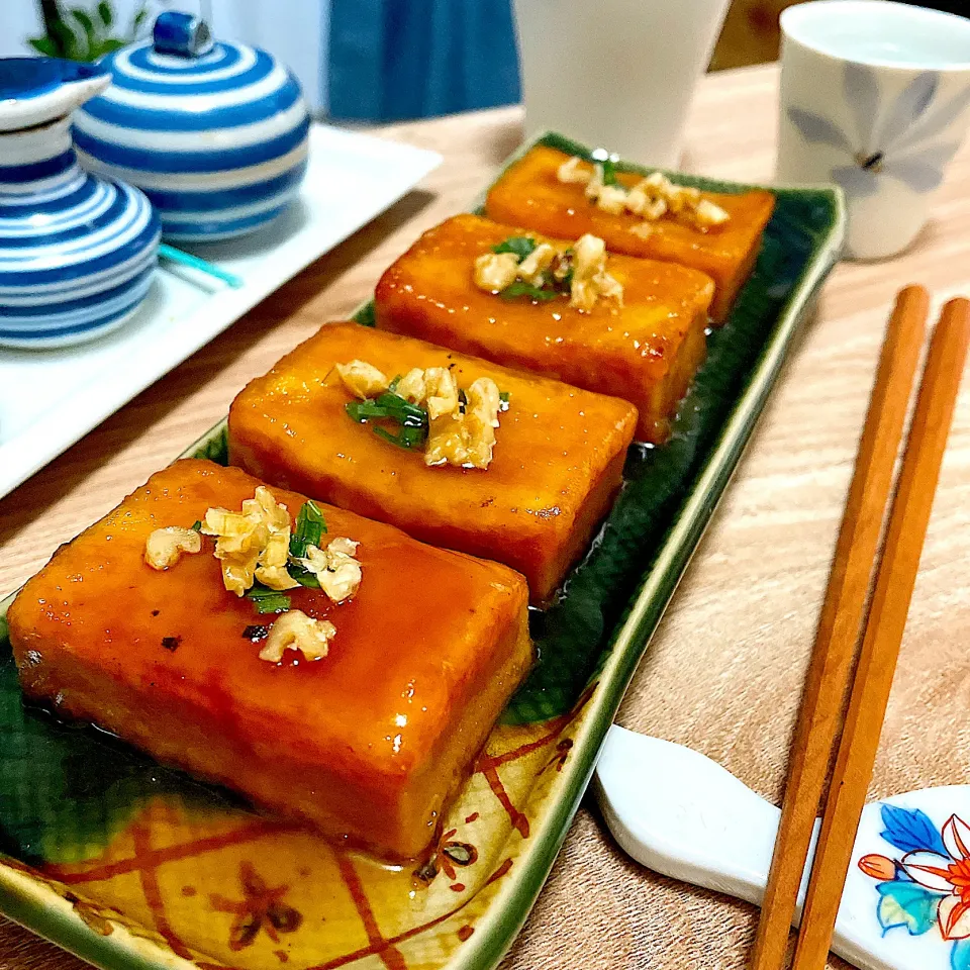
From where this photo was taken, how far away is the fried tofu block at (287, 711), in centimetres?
About 20.3 centimetres

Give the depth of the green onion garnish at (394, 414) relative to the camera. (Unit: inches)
About 9.5 inches

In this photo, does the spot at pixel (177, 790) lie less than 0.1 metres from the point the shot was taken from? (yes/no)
No

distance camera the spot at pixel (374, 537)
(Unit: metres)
About 0.222 metres

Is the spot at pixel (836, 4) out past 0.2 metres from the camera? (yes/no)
Yes

